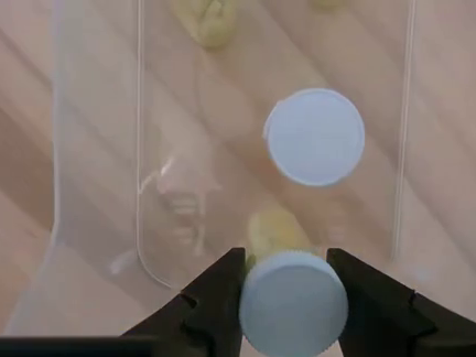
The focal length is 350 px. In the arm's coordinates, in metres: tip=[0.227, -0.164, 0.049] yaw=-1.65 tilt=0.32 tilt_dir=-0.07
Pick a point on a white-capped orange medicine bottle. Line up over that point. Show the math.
White-capped orange medicine bottle: at (291, 303)
Going straight down, the gripper lands at: (290, 261)
Gap right in the picture ≈ -0.003 m
Gap up in the picture ≈ -0.003 m
Picture right, in the arm's axes = (cos(yaw), sin(yaw)) = (cos(-1.65), sin(-1.65)) = (-0.079, -0.997)
Picture up, in the arm's axes = (-sin(yaw), cos(yaw)) = (0.997, -0.079)
Move = gap right × picture right + gap up × picture up = -0.003 × (-0.079, -0.997) + (-0.003) × (0.997, -0.079) = (-0.003, 0.003) m
Goal = tip + move = (0.227, -0.164) + (-0.003, 0.003) = (0.224, -0.161) m
Distance to move = √((-0.003)² + 0.003²) = 0.004 m
Lined up before the move (within 0.02 m)? 0.004 < 0.02, so yes
